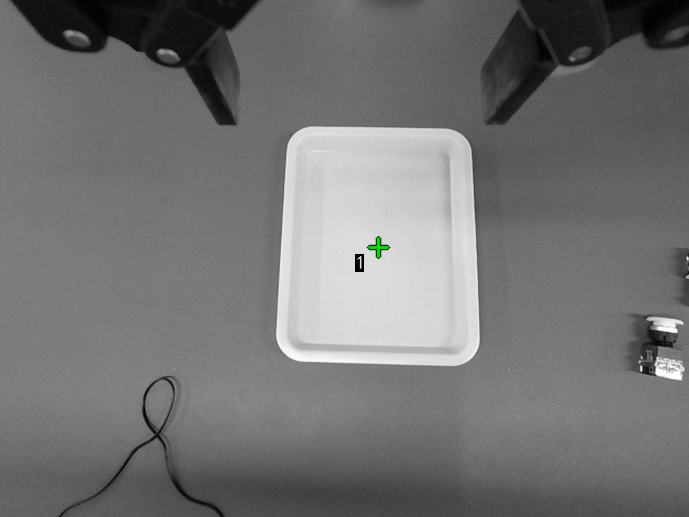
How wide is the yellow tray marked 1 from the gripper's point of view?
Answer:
0.267 metres
